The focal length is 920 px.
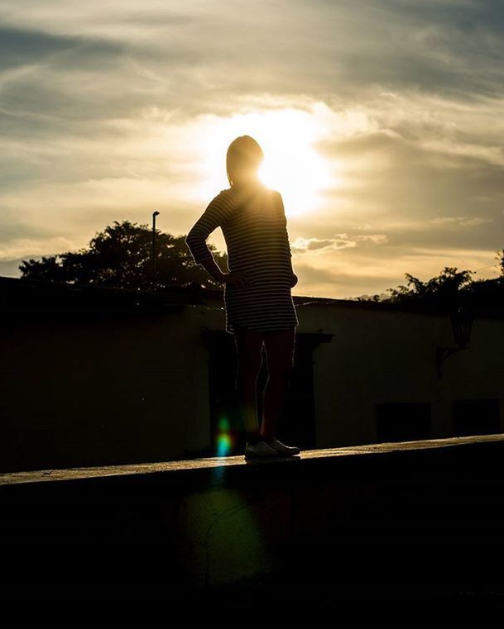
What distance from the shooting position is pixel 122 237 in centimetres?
5647

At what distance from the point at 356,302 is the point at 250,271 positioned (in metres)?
13.5

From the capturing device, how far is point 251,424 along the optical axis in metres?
5.09

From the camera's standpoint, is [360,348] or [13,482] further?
[360,348]

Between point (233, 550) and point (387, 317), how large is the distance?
15.7 m

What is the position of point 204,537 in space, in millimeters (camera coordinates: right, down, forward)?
(-192, 907, 3755)

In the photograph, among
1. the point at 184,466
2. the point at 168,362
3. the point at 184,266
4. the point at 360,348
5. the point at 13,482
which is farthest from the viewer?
the point at 184,266

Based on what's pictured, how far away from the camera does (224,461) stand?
4946 mm

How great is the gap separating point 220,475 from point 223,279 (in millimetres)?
1528

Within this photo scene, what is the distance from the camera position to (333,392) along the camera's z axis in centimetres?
1806

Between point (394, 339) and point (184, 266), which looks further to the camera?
point (184, 266)

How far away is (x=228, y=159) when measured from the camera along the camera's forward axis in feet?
17.0

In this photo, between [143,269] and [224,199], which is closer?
[224,199]

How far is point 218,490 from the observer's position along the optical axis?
12.4ft

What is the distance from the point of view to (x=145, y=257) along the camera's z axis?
55811 millimetres

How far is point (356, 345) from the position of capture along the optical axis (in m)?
18.6

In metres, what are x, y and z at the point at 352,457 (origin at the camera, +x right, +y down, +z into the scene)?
(0.49, 0.70, 4.50)

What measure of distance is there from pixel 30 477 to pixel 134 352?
10.9 meters

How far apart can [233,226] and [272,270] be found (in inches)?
13.4

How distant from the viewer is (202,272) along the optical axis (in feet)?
177

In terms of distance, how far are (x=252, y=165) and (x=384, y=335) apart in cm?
1436

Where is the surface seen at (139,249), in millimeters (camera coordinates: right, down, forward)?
(-6830, -3968, 56092)

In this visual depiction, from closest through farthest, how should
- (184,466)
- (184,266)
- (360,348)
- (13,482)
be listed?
1. (13,482)
2. (184,466)
3. (360,348)
4. (184,266)
